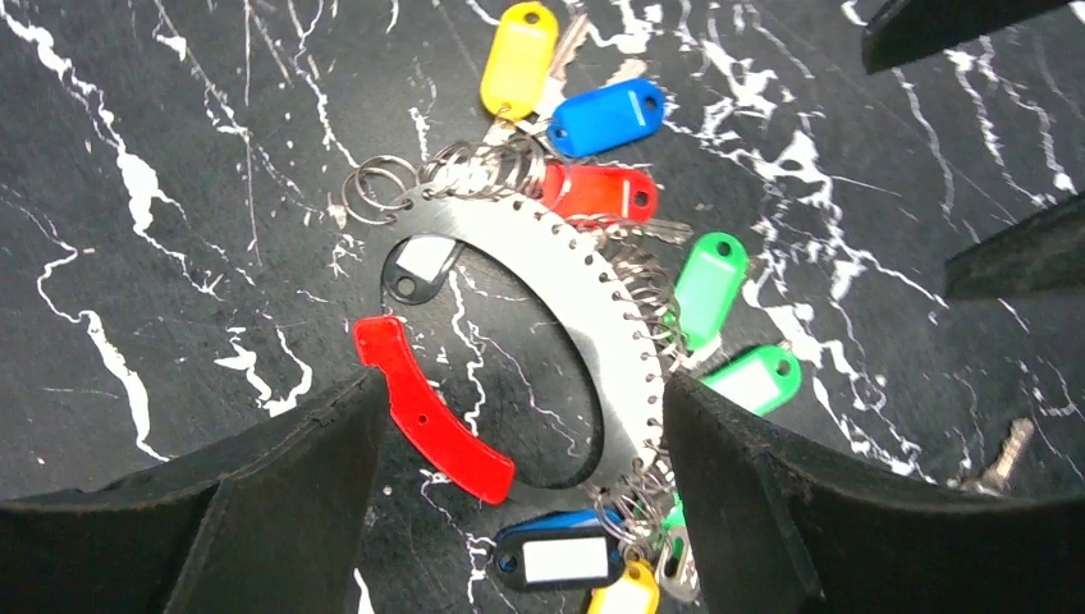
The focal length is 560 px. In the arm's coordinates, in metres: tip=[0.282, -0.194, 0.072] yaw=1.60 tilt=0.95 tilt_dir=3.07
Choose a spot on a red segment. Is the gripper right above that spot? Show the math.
Red segment: pixel (468, 461)
Where the gripper would land: (505, 369)
Gap right in the image ≈ -0.013 m
Gap up in the image ≈ -0.032 m
Image right, in the arm's axes = (cos(yaw), sin(yaw)) = (cos(1.60), sin(1.60)) = (-0.029, 1.000)
Image up, in the arm's axes = (-sin(yaw), cos(yaw)) = (-1.000, -0.029)
Move = gap right × image right + gap up × image up = -0.013 × (-0.029, 1.000) + (-0.032) × (-1.000, -0.029) = (0.032, -0.012) m
New position = tip + move = (0.282, -0.194) + (0.032, -0.012) = (0.314, -0.206) m
Length of the move = √(0.032² + (-0.012)²) = 0.034 m
Lined up (within 0.02 m)? 0.034 ≥ 0.02, so no
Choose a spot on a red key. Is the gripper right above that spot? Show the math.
Red key: pixel (612, 191)
Where the gripper would land: (505, 369)
Gap right in the image ≈ 0.039 m
Gap up in the image ≈ 0.066 m
Image right, in the arm's axes = (cos(yaw), sin(yaw)) = (cos(1.60), sin(1.60)) = (-0.029, 1.000)
Image up, in the arm's axes = (-sin(yaw), cos(yaw)) = (-1.000, -0.029)
Move = gap right × image right + gap up × image up = 0.039 × (-0.029, 1.000) + 0.066 × (-1.000, -0.029) = (-0.067, 0.037) m
New position = tip + move = (0.282, -0.194) + (-0.067, 0.037) = (0.215, -0.157) m
Length of the move = √((-0.067)² + 0.037²) = 0.077 m
Lined up (within 0.02 m)? 0.077 ≥ 0.02, so no
